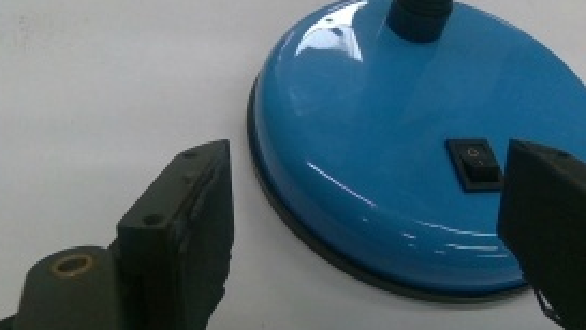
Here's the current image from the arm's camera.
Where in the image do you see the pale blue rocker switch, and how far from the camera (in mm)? I can't tell, because I don't see any pale blue rocker switch.
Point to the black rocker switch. (473,163)
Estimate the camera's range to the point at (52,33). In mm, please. 210 mm.
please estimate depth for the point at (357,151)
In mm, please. 153 mm.
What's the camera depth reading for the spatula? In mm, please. No spatula in view, so I can't say.
